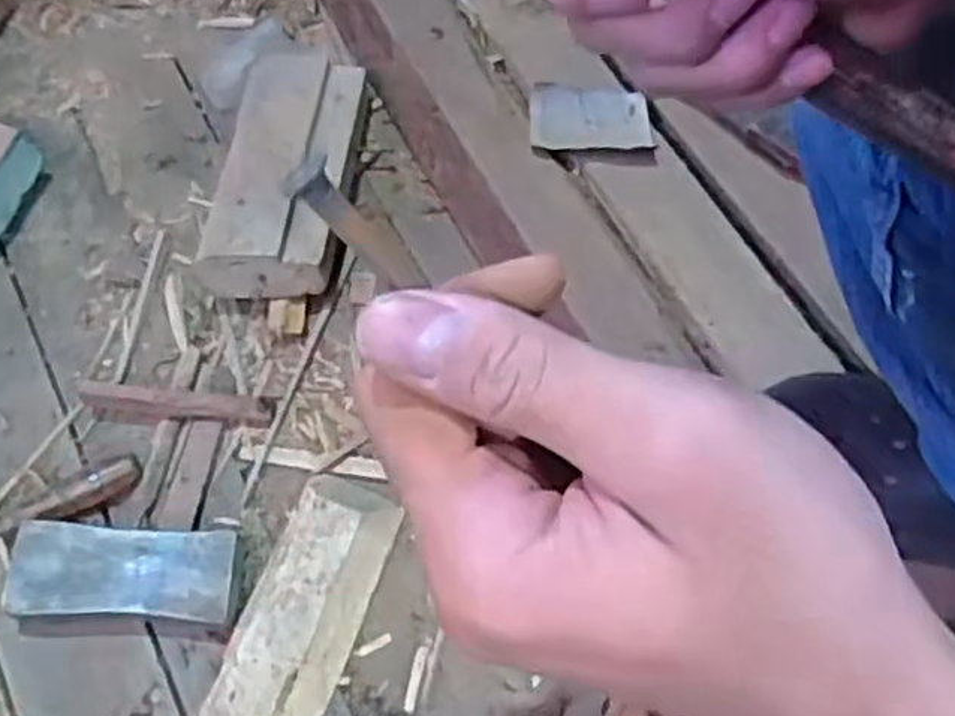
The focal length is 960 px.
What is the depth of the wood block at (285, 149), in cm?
86.4
